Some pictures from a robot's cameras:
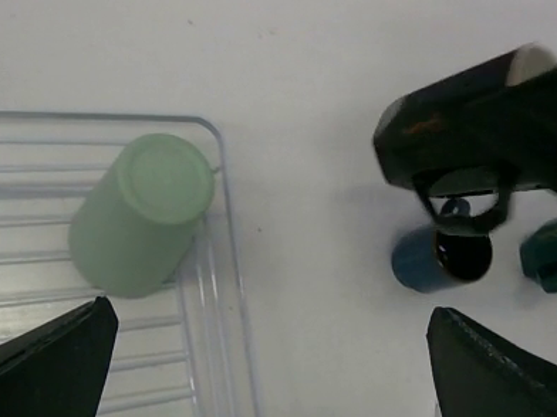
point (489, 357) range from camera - 103 mm
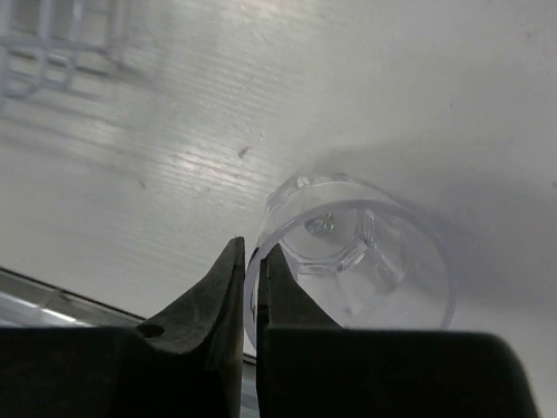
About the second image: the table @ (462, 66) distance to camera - 195 mm
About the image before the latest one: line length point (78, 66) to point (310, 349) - 315 mm
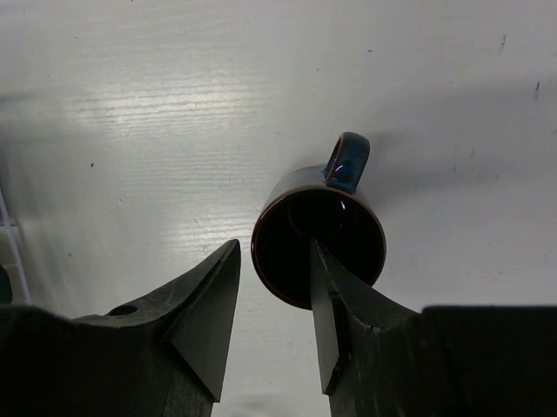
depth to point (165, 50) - 219 mm
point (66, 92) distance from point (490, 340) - 277 mm
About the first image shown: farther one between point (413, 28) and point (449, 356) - Point (413, 28)
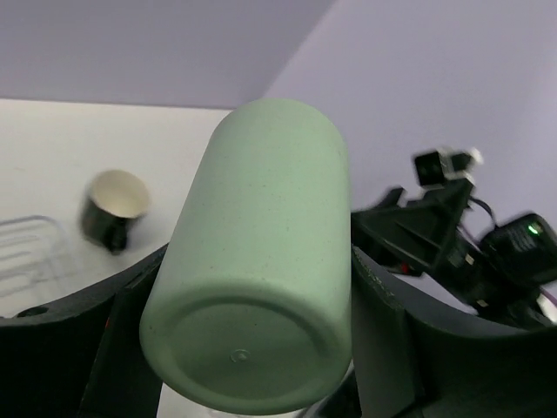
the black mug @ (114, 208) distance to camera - 458 mm
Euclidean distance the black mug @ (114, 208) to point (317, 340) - 435 mm
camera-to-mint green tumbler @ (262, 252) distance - 91 mm
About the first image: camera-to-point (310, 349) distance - 486 mm
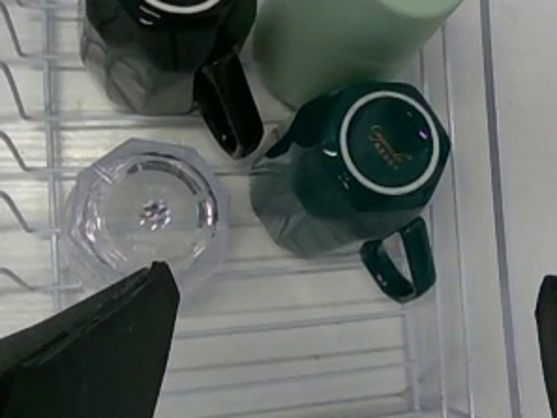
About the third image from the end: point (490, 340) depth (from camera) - 32 mm
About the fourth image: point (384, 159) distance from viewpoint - 832 mm
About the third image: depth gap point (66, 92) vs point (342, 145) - 70 mm
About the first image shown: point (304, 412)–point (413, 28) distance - 437 mm
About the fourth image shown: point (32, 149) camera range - 545 mm
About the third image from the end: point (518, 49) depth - 203 mm
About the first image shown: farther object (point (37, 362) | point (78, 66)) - Point (78, 66)
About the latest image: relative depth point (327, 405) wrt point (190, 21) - 129 mm
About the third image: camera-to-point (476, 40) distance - 204 mm
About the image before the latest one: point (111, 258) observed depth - 528 mm
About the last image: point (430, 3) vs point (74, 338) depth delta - 208 mm
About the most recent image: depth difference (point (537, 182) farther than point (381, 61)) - 117 mm
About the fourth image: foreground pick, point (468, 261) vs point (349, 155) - Point (468, 261)
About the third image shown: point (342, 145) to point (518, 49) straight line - 138 mm
